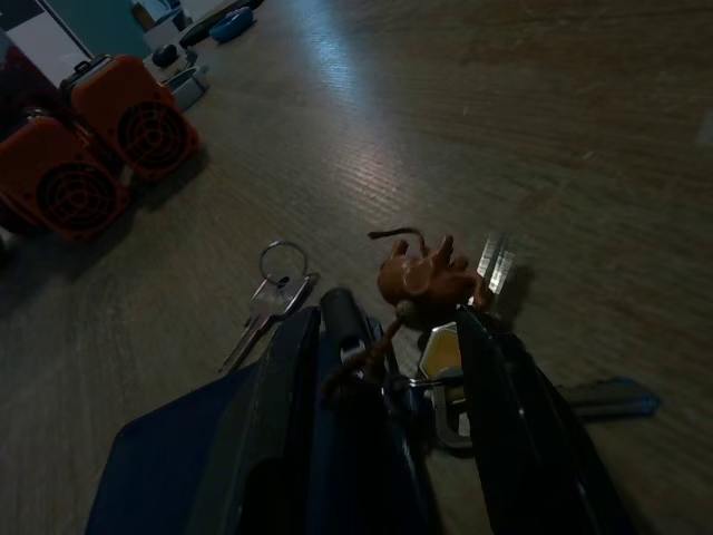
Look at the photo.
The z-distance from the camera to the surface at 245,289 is 8.2 in.
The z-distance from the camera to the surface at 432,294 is 5.3 in.
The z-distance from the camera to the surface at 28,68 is 16.3 in.
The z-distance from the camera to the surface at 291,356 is 3.3 in.
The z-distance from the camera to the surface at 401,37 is 13.4 in.
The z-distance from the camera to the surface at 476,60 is 10.0 in.
